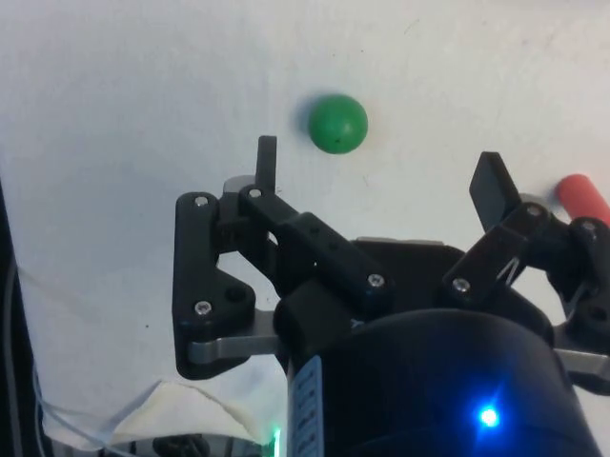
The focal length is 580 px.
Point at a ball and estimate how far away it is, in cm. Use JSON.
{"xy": [337, 123], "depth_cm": 41.0}
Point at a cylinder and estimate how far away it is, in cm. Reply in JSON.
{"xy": [582, 198], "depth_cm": 46.0}
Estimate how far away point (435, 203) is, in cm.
49.9
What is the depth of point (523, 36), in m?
0.408
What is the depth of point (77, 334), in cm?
60.7
